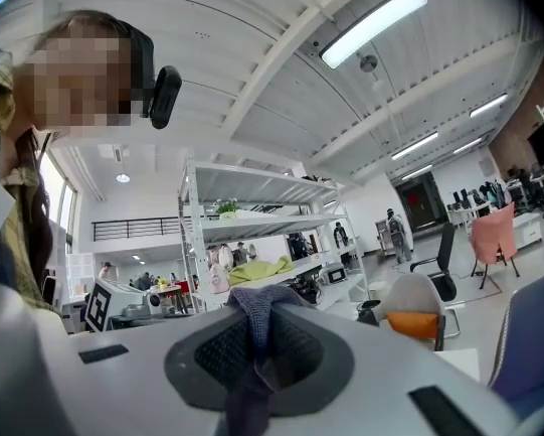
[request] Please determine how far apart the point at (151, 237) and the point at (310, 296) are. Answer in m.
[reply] About 6.80 m.
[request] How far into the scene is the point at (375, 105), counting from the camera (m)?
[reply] About 1.89 m.
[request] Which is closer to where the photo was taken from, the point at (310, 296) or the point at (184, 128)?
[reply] The point at (310, 296).
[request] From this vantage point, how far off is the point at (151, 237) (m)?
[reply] About 5.29 m.
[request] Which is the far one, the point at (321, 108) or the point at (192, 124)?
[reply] The point at (321, 108).
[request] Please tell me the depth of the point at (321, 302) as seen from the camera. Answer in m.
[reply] About 1.22 m.
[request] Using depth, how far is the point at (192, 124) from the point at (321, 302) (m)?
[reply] About 2.41 m.
